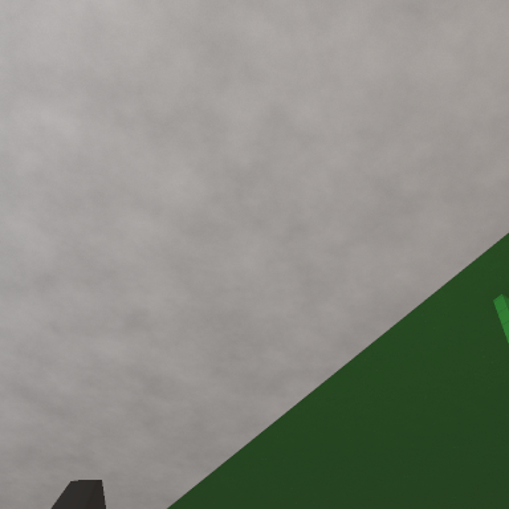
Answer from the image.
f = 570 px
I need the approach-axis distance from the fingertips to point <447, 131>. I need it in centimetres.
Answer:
35.6 centimetres
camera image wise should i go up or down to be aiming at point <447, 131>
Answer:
up
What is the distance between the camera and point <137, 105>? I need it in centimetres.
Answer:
43.2 centimetres
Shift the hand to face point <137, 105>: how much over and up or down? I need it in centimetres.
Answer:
left 11.3 centimetres, then up 3.1 centimetres
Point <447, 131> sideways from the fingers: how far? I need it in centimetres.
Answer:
right 12.2 centimetres
